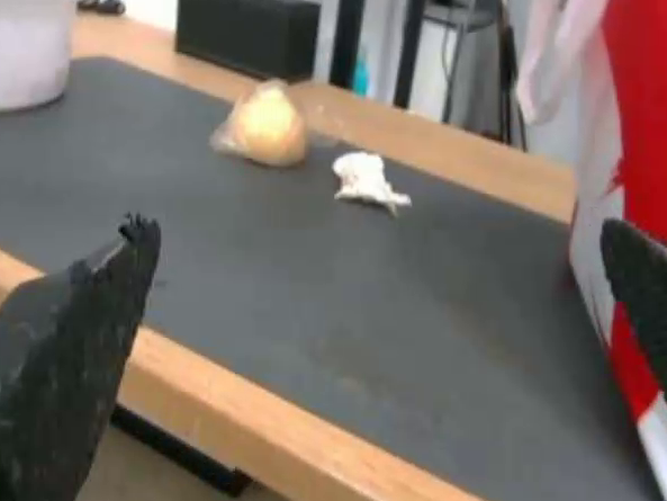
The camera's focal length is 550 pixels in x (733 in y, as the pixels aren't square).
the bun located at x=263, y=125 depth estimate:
55 centimetres
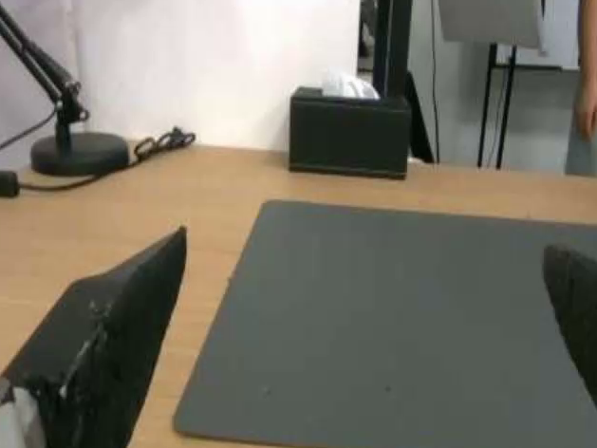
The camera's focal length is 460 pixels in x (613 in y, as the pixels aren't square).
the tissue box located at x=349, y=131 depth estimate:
75 centimetres
